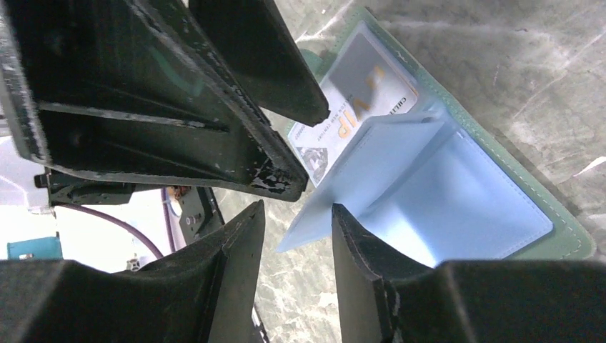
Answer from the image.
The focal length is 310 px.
Operator: Tell me the distance from the viewpoint to point <139, 35>.
a: 8.4 cm b: 26.9 cm c: 15.0 cm d: 48.1 cm
Robot: a
Operator: Tell me the distance from the viewpoint to point <125, 66>.
a: 8.9 cm b: 4.3 cm
Robot: a
Operator: Tell me the distance from the viewpoint to point <249, 26>.
a: 13.9 cm b: 19.8 cm c: 28.1 cm
Robot: a
Operator: Tell me the distance from the viewpoint to point <342, 189>.
a: 7.3 cm b: 14.1 cm
Robot: b
Operator: Tell me the distance from the viewpoint to point <227, 143>.
a: 44.7 cm b: 10.3 cm c: 16.8 cm d: 27.4 cm
Robot: b
Operator: Tell me the distance from the viewpoint to point <321, 73>.
a: 4.3 cm b: 20.4 cm c: 9.4 cm d: 44.4 cm
Robot: b
